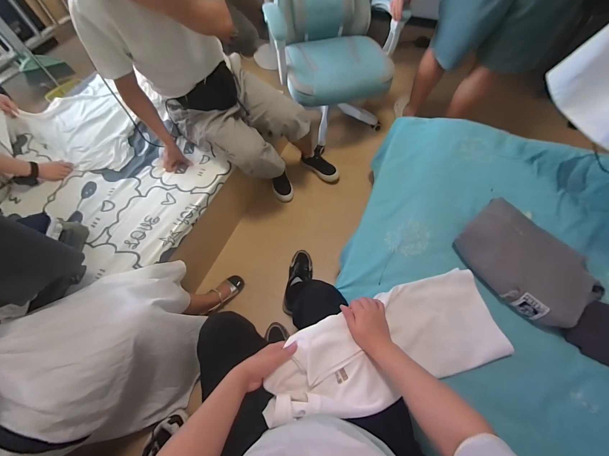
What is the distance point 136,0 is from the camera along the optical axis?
0.78 meters

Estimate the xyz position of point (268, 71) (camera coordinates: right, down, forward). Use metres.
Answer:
(-0.304, -1.332, 2.352)

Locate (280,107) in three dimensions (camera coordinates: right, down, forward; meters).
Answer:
(-0.100, -0.511, 1.177)

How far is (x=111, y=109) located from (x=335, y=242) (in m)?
1.31

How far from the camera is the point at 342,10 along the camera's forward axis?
163.3 centimetres

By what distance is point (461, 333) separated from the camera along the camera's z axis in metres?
0.77

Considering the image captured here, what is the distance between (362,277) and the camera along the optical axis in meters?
0.89

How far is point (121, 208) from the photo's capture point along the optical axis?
3.610 feet

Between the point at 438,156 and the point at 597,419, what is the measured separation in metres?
0.91

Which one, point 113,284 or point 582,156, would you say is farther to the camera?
point 582,156

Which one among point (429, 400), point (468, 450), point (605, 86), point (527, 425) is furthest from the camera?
point (605, 86)

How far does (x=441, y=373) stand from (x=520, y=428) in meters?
0.24

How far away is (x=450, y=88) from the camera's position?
158.0cm

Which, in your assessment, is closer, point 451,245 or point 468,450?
point 468,450

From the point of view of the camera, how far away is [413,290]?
2.642 ft

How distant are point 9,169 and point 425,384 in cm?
157.1

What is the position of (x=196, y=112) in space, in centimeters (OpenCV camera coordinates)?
(-43.0, -46.0, 110.7)

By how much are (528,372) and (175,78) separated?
1.44 m

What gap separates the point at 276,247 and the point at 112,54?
96.0 cm

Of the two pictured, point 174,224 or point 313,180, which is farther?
point 313,180

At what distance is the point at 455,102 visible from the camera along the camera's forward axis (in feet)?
5.33

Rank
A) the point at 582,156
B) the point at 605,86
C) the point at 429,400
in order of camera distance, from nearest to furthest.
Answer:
1. the point at 429,400
2. the point at 605,86
3. the point at 582,156

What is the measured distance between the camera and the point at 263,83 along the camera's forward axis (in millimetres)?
1197
